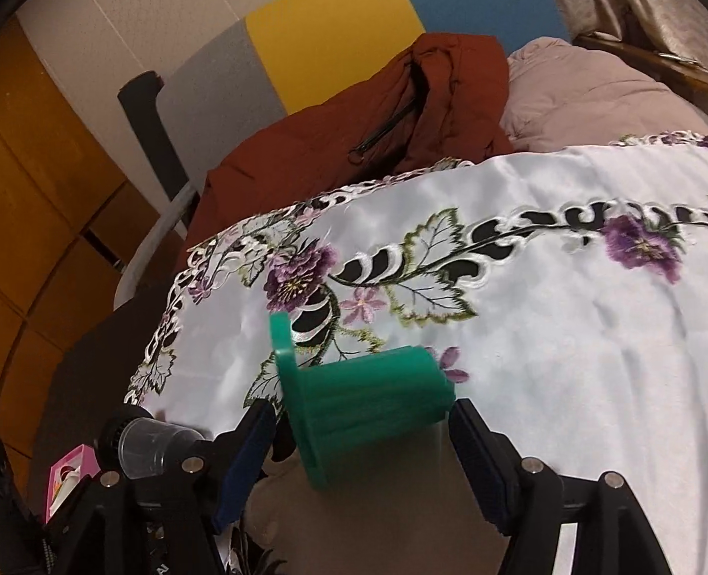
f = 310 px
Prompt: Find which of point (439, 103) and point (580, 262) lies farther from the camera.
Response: Point (439, 103), I'd say.

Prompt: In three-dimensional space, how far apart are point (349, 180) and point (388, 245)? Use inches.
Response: It comes to 10.6 in.

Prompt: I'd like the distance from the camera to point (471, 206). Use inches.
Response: 7.7 in or so.

